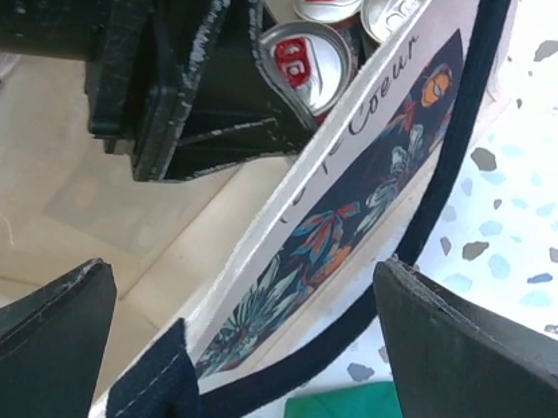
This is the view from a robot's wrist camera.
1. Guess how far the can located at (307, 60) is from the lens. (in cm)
23.7 cm
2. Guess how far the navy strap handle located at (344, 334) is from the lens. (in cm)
25.9 cm
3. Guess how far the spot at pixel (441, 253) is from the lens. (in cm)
39.6 cm
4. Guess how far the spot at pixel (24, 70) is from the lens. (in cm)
24.2 cm
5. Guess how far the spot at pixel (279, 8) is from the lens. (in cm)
36.7 cm
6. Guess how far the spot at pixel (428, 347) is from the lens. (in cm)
10.8 cm
